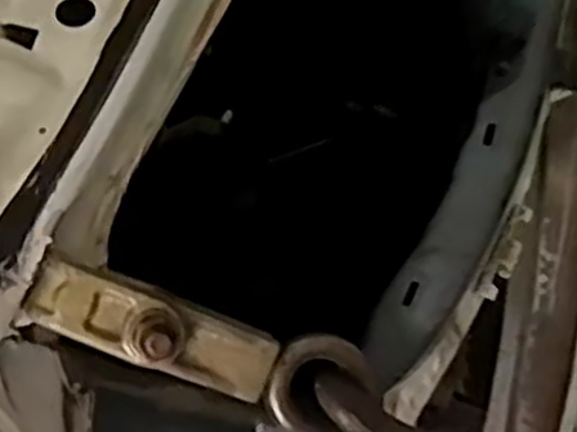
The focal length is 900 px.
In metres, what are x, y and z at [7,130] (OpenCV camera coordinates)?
(-0.158, -0.049, 0.488)

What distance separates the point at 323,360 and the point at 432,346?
0.377 m

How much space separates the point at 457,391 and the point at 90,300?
2.898ft

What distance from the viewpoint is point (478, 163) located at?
97.2 cm

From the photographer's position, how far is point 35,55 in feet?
1.705

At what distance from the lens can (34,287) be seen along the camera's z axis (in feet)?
1.504

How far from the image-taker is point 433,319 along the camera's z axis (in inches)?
34.67

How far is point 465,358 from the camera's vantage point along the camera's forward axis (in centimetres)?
124.8

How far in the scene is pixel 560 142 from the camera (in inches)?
49.56

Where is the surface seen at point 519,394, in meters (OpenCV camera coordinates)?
(0.258, 0.205, 1.077)

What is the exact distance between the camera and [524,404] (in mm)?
1065

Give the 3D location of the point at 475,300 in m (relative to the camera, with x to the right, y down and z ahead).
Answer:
(0.178, 0.083, 0.916)

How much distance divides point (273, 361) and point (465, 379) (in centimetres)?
80.0

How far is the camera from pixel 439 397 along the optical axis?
124.8 centimetres

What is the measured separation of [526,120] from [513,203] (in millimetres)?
91

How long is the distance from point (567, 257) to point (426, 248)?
32.8 cm

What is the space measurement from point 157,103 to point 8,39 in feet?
0.320

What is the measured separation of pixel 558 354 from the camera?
109.8 centimetres
